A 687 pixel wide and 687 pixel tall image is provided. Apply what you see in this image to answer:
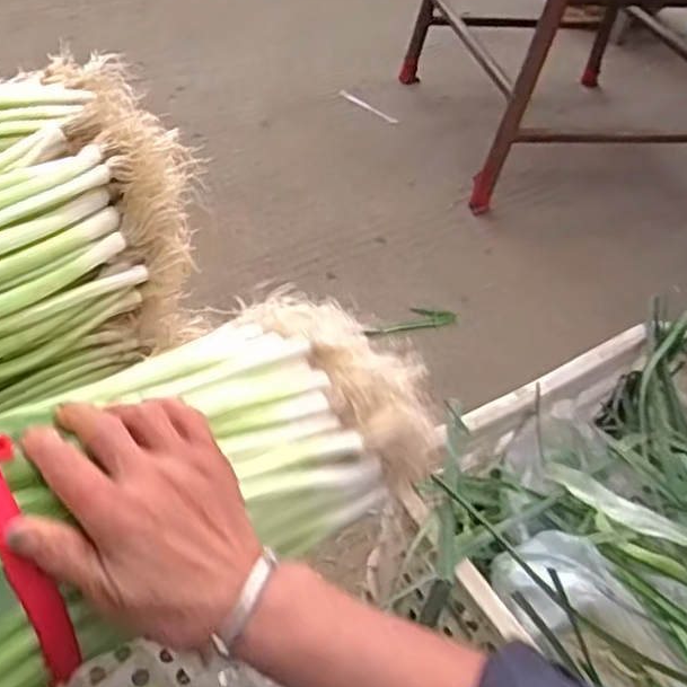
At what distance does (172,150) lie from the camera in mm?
544

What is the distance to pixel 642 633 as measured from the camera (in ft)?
2.114

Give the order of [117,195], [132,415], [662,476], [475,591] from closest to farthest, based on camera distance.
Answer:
[132,415]
[117,195]
[475,591]
[662,476]

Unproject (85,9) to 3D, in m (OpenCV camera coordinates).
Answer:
(-0.704, -0.909, 1.963)

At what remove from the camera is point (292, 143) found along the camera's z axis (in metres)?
1.658

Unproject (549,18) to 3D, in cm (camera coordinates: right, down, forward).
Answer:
(36.6, -57.9, 135.3)

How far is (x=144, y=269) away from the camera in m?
0.579

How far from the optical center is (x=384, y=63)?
200.0 cm

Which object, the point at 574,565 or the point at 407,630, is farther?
the point at 574,565

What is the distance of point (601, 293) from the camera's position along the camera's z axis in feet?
4.658

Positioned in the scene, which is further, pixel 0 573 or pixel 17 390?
pixel 17 390

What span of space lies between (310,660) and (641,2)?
1923mm

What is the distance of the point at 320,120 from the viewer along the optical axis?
1.752 m

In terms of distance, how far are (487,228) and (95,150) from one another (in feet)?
3.642

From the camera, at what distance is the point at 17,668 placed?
374 millimetres

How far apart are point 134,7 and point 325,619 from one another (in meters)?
1.971

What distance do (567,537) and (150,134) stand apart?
48.4cm

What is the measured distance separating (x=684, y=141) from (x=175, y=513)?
1.611 meters

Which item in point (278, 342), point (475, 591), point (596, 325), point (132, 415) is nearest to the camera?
point (132, 415)

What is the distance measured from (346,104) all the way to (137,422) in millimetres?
1538

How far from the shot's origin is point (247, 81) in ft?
6.035

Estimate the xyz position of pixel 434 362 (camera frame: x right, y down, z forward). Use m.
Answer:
(0.146, 0.027, 1.304)

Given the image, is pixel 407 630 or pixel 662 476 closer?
pixel 407 630
